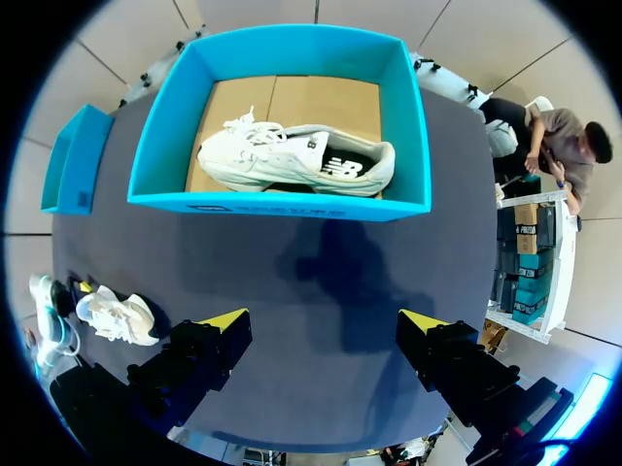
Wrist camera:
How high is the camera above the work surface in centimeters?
32.9 cm
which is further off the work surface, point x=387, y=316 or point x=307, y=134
point x=307, y=134
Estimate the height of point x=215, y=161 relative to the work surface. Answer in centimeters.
6.9 cm
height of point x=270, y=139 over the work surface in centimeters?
10.0 cm
